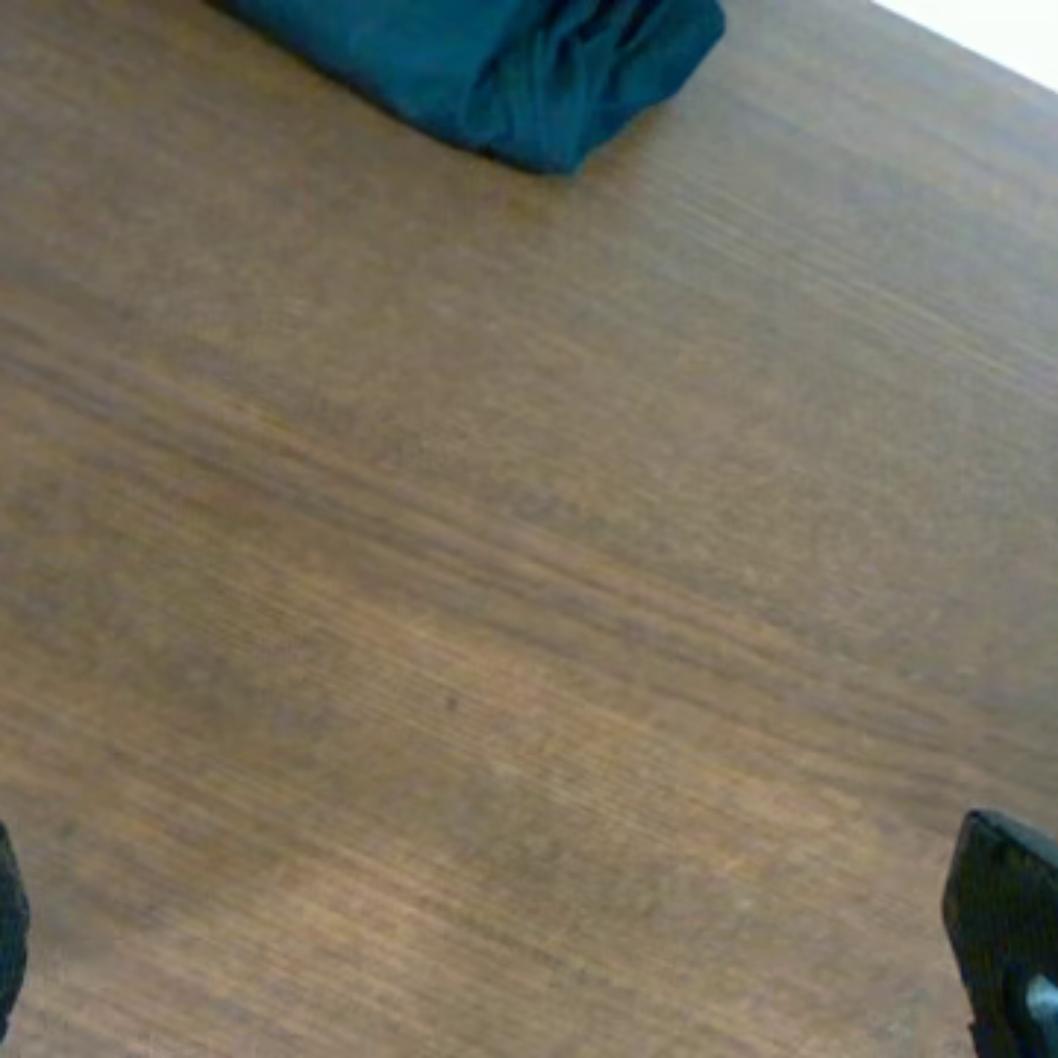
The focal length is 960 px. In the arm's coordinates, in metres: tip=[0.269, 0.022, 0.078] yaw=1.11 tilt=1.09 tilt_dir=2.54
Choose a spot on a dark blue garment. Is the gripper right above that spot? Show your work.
Dark blue garment: at (521, 77)
Spot straight below the gripper: (349, 1006)
Gap right in the image ≈ 0.022 m
Gap up in the image ≈ 0.254 m
Image right, in the arm's axes = (cos(yaw), sin(yaw)) = (cos(1.11), sin(1.11)) = (0.445, 0.896)
Image up, in the arm's axes = (-sin(yaw), cos(yaw)) = (-0.896, 0.445)
Move = gap right * image right + gap up * image up = 0.022 * (0.445, 0.896) + 0.254 * (-0.896, 0.445) = (-0.218, 0.133) m
Target = tip + move = (0.269, 0.022) + (-0.218, 0.133) = (0.051, 0.155) m
Length of the move = sqrt((-0.218)^2 + 0.133^2) = 0.255 m
Lined up (within 0.02 m)? 0.255 >= 0.02, so no
